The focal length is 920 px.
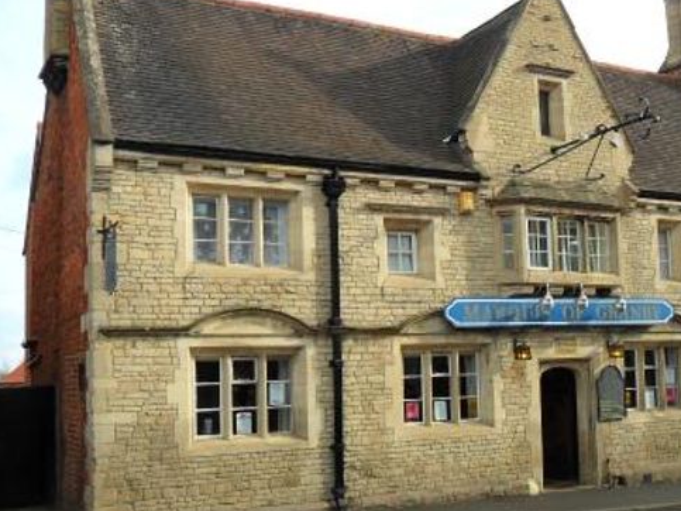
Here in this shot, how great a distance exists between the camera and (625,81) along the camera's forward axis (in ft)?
74.6

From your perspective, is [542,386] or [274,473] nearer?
[274,473]

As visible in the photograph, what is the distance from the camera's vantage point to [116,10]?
17.0 meters

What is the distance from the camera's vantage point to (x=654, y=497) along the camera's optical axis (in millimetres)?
15931

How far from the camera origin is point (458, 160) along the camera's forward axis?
17154 millimetres

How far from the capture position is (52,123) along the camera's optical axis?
1870 centimetres

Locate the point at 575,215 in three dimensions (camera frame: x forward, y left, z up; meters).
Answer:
(17.77, -4.63, 0.79)

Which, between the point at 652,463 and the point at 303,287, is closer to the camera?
the point at 303,287

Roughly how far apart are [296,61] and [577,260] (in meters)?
6.76

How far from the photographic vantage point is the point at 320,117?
1676 cm

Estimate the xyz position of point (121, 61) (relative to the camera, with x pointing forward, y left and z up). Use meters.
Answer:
(15.92, 3.69, 3.28)

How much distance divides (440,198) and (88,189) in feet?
20.1

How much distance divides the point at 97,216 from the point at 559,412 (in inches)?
392

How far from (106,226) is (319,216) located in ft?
11.7

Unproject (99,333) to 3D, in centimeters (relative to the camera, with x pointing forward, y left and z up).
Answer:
(1375, 355, -116)

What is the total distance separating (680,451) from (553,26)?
9.21m

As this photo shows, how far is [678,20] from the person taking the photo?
24.4m

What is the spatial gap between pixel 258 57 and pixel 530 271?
260 inches

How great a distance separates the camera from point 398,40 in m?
20.1

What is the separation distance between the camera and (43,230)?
20.4 metres

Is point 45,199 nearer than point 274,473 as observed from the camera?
No
